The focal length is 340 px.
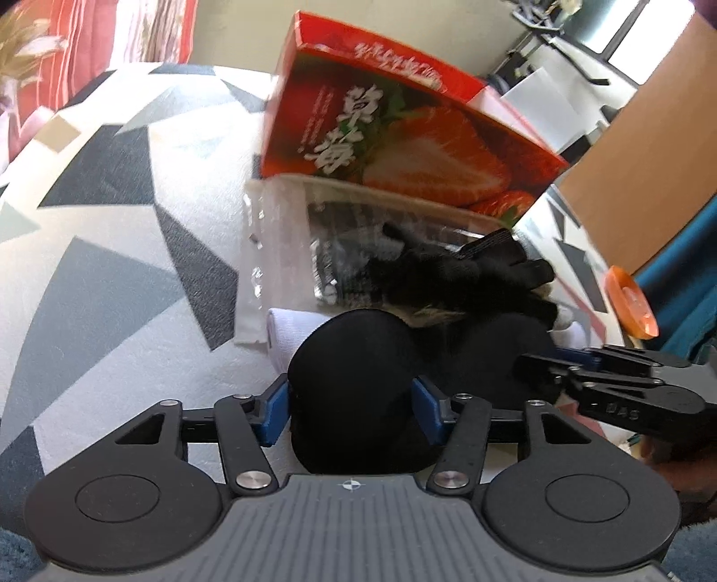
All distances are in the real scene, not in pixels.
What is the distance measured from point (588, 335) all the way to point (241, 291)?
1.320 feet

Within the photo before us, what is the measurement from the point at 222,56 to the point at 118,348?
64.77 inches

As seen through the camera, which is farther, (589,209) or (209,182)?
(589,209)

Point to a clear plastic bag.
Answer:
(278, 241)

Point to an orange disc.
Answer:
(629, 302)

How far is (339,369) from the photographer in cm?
14.3

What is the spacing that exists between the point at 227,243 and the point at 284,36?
5.065 ft

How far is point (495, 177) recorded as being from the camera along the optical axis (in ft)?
1.006

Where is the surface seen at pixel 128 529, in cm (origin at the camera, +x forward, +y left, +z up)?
(3.8, 3.9, -4.0)

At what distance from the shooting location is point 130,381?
0.151m

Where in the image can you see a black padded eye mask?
(353, 353)

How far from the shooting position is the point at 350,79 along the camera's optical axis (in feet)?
0.688

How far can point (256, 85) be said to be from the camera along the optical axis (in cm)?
39.9

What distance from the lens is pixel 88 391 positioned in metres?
0.136

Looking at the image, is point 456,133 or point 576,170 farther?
point 576,170

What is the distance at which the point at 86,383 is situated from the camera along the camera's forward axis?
5.43 inches

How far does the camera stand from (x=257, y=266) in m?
0.223

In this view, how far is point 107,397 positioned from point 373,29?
1.753m

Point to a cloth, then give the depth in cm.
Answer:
[112, 250], 18.6 cm

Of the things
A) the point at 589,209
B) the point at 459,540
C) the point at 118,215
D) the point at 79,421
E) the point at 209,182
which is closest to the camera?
the point at 459,540

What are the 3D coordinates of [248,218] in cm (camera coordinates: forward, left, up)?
(24.7, 8.1, 6.6)
